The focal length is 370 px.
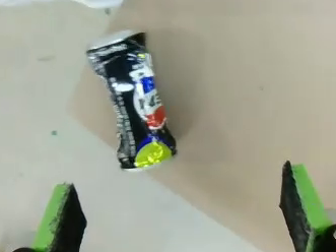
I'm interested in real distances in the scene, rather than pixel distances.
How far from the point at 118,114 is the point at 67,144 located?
122.7 centimetres

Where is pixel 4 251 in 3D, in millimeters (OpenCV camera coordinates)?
(-883, 705, 1806)

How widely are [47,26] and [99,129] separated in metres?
1.139

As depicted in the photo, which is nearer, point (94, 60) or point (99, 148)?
point (94, 60)

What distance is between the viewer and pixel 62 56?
53.49 inches

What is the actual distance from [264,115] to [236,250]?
1202mm

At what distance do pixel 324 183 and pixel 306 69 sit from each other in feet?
0.342

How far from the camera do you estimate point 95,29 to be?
1.289 metres

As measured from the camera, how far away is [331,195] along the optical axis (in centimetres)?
31.1

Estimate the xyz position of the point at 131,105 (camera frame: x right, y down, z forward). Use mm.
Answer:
(-29, -16, 290)

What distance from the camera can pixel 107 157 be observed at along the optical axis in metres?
1.424

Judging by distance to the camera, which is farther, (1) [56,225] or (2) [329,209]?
(2) [329,209]

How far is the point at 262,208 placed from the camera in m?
0.333

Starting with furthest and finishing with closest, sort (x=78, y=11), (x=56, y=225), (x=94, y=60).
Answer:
(x=78, y=11), (x=94, y=60), (x=56, y=225)

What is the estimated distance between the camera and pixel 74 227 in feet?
0.452

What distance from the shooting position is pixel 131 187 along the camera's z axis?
1432mm

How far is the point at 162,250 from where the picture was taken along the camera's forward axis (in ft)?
4.866
